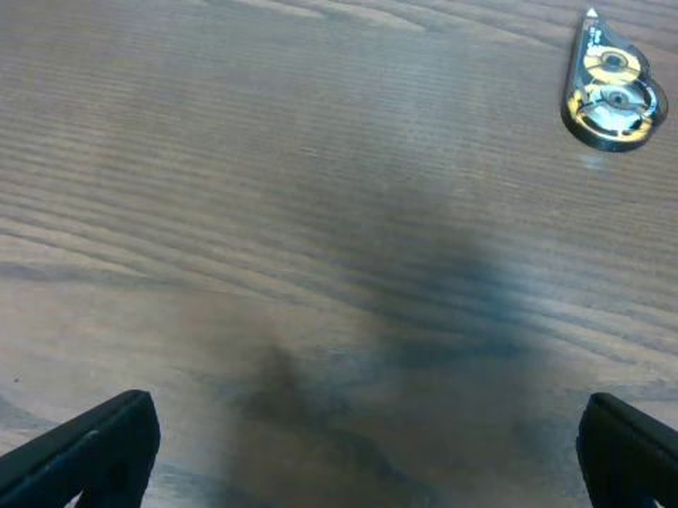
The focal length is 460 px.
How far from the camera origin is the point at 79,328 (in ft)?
0.627

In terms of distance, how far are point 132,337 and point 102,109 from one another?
132 millimetres

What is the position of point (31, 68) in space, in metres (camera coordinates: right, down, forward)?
(-0.172, -0.104, 0.265)

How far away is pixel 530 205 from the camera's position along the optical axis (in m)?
0.207

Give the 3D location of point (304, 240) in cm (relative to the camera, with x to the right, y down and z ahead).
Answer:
(-1.5, -0.6, 20.4)

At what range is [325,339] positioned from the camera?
0.183 meters

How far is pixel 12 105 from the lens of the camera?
0.252 meters

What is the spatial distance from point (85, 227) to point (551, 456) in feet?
0.707

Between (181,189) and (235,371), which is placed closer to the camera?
(235,371)

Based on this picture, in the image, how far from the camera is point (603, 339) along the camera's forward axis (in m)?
0.176

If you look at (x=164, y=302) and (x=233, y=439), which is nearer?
(x=233, y=439)

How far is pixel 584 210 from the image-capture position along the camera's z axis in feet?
0.667

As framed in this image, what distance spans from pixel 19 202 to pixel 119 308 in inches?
3.16

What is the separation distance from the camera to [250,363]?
0.592 ft

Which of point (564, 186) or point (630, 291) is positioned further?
point (564, 186)

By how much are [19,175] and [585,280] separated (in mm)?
267

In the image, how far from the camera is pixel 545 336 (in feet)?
0.584
